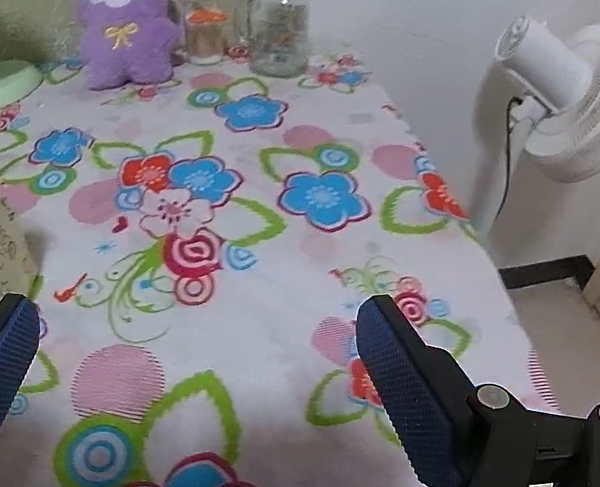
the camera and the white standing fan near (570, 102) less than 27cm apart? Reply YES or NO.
NO
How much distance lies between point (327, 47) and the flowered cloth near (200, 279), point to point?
roughly 50.6cm
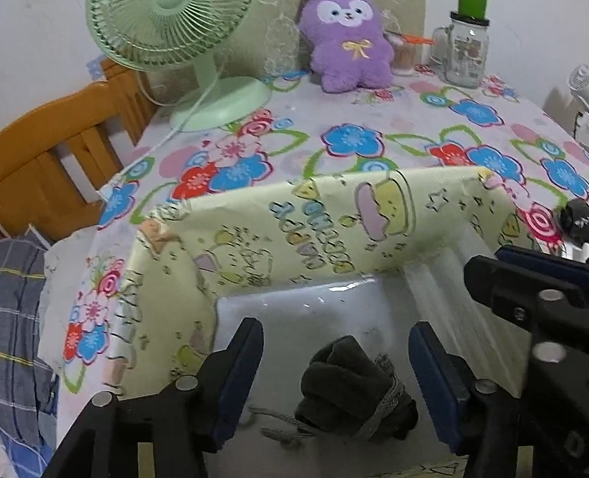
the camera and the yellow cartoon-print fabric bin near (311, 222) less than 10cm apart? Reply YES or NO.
NO
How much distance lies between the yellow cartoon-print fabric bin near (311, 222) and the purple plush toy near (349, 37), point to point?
roughly 38.8cm
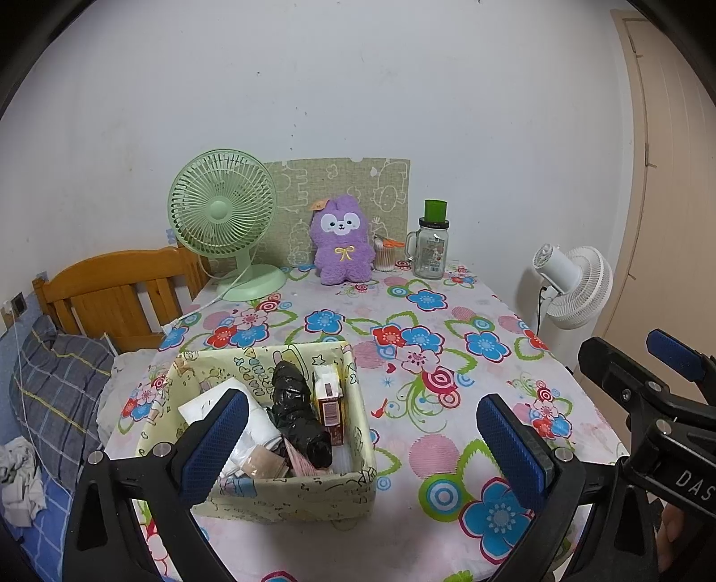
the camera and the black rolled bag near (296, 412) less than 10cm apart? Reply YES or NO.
NO
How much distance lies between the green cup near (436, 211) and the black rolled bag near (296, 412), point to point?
roughly 52.3cm
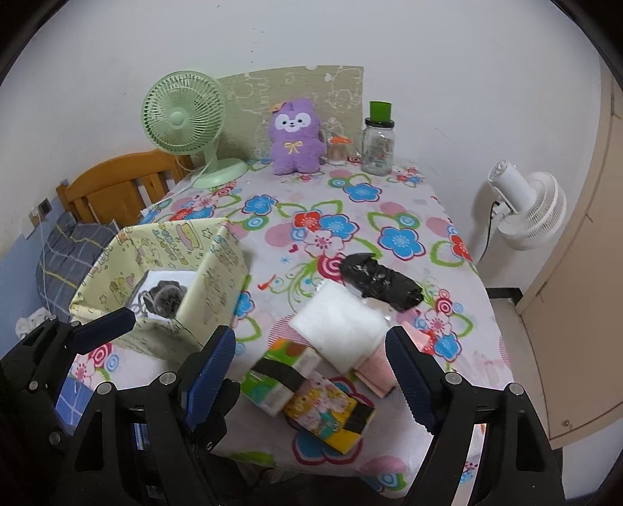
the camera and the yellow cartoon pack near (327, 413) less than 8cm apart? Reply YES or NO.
NO
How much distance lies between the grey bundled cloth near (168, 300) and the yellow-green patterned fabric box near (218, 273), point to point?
roughly 8.8cm
